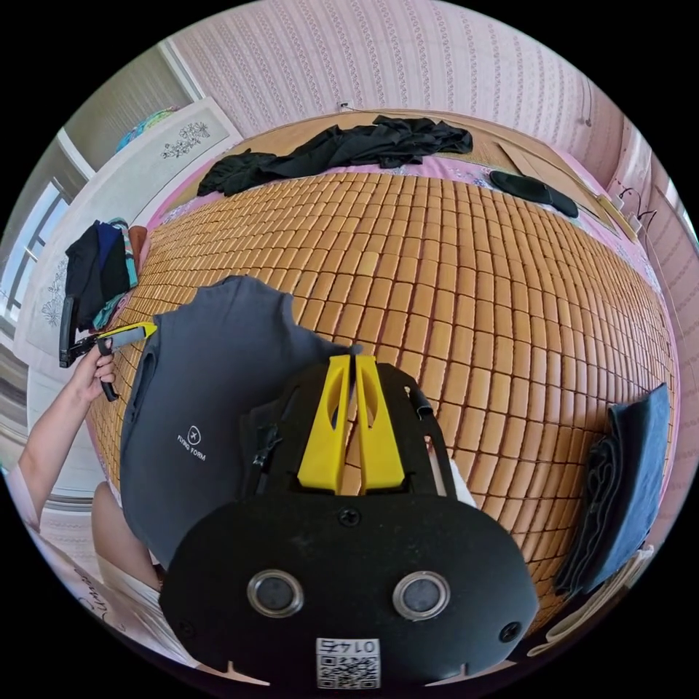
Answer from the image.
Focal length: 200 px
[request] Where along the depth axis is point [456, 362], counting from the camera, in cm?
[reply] Looks like 17.4 centimetres.
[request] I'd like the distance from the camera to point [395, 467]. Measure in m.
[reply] About 0.061 metres from the camera.
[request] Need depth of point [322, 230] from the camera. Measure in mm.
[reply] I'd say 263 millimetres.
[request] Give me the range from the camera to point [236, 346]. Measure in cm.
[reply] About 22.6 centimetres from the camera.
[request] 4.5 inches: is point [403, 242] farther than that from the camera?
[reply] yes
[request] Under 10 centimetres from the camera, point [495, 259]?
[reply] no
